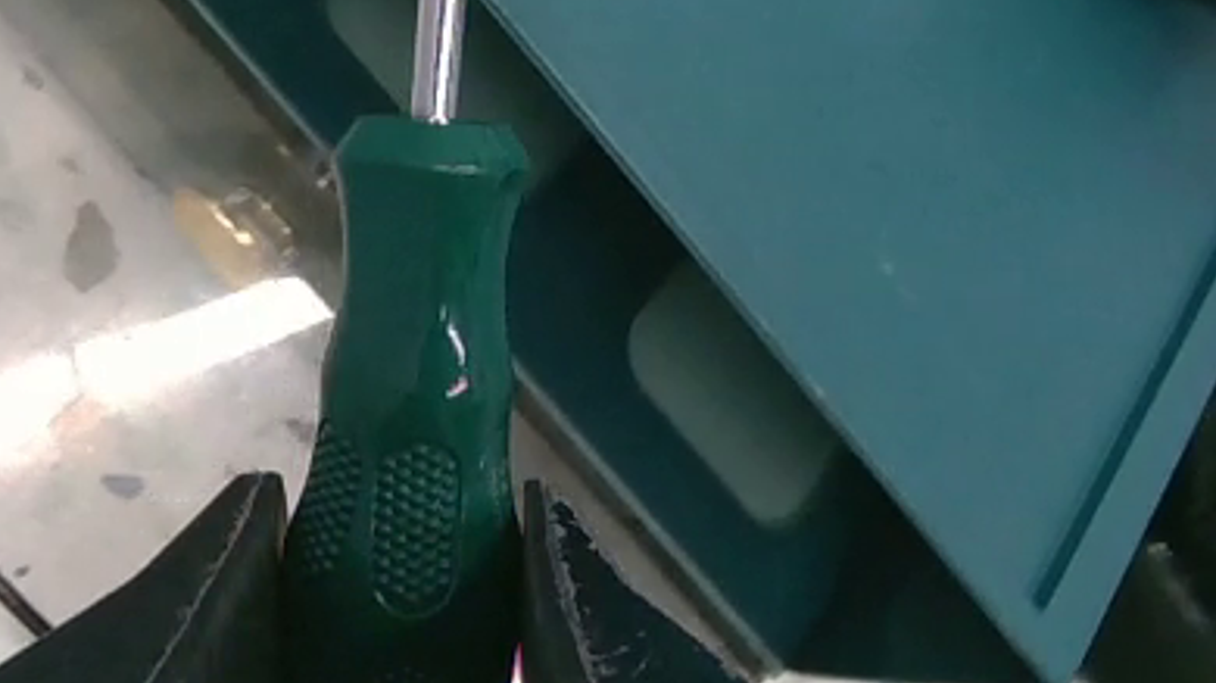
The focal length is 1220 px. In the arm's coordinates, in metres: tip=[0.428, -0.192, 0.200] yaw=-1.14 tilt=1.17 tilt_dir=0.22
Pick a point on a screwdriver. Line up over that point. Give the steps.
Screwdriver: pixel (403, 528)
Where the gripper would land: (402, 504)
Gap right in the picture ≈ -0.011 m
Gap up in the picture ≈ -0.006 m
Picture right, in the arm's axes = (cos(yaw), sin(yaw)) = (cos(-1.14), sin(-1.14)) = (0.418, -0.909)
Picture up, in the arm's axes = (-sin(yaw), cos(yaw)) = (0.909, 0.418)
Move = gap right × picture right + gap up × picture up = -0.011 × (0.418, -0.909) + (-0.006) × (0.909, 0.418) = (-0.010, 0.007) m
Target = tip + move = (0.428, -0.192) + (-0.010, 0.007) = (0.418, -0.185) m
Length of the move = √((-0.010)² + 0.007²) = 0.012 m
Lined up to begin with (within 0.02 m)? 0.012 < 0.02, so yes
